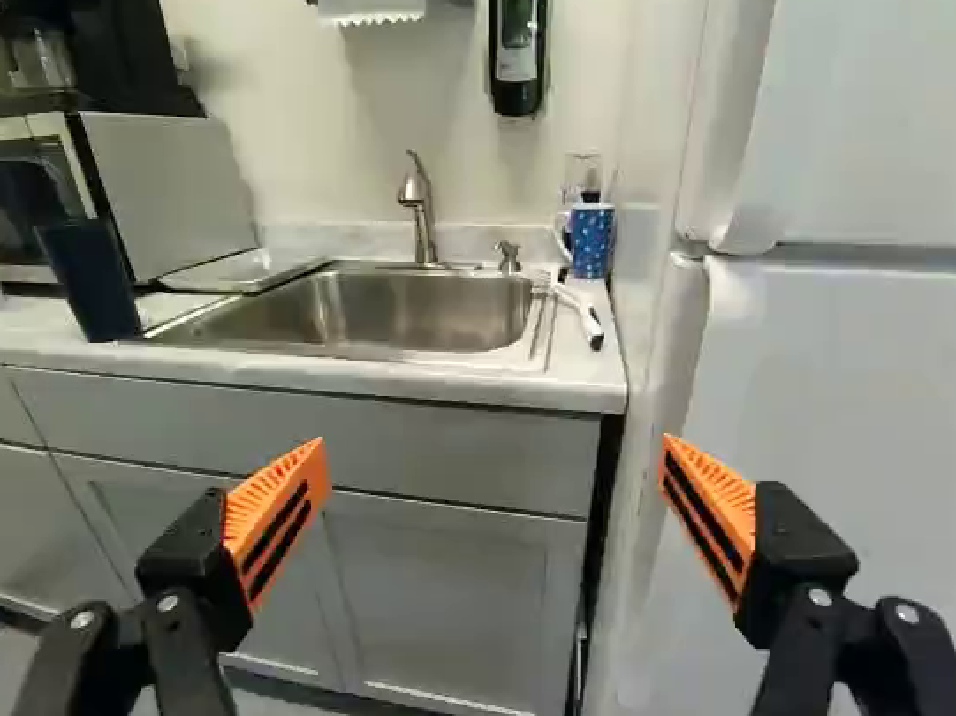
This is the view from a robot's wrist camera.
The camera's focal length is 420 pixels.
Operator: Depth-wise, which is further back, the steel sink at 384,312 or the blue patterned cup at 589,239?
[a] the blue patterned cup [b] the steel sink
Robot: [b] the steel sink
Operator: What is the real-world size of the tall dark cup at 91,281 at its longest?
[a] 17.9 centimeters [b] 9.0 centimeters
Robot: [a] 17.9 centimeters
